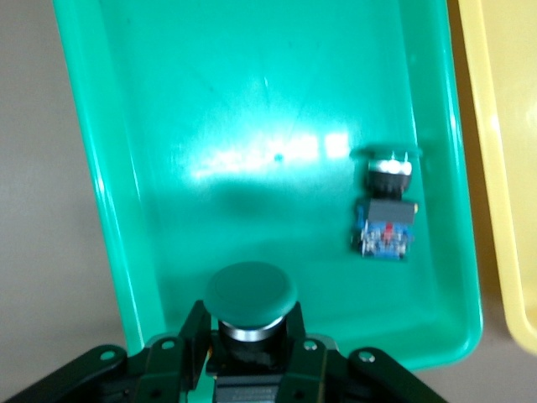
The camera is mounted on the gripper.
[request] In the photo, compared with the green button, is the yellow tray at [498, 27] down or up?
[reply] up
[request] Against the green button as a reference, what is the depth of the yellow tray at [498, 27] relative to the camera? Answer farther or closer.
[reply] farther
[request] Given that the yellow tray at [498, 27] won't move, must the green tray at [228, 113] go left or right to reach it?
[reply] right
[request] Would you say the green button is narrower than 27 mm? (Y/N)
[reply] N
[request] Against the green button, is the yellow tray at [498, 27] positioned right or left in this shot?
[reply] right
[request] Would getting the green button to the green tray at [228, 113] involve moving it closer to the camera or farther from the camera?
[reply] farther
